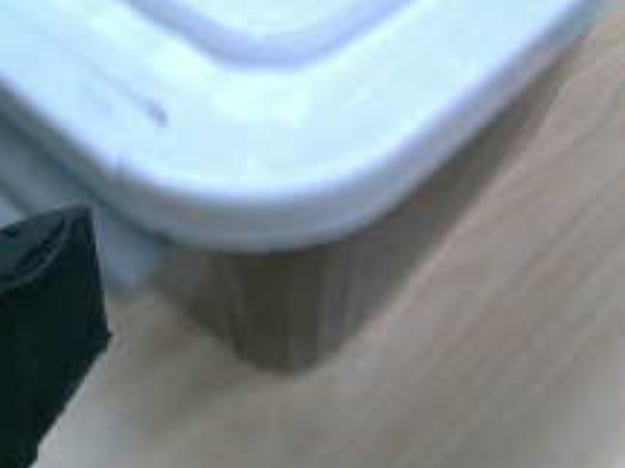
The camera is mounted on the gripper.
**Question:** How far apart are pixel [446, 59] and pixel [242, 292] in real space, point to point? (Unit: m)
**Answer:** Approx. 0.091 meters.

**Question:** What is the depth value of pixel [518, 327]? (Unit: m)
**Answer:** Approx. 0.243 meters.

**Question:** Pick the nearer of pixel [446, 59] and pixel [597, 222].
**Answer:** Pixel [446, 59].

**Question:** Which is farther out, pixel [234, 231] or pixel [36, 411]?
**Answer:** Pixel [234, 231].

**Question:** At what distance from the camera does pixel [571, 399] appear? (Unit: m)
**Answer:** Approx. 0.227 meters.

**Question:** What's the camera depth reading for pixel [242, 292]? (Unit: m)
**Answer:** Approx. 0.189 meters.

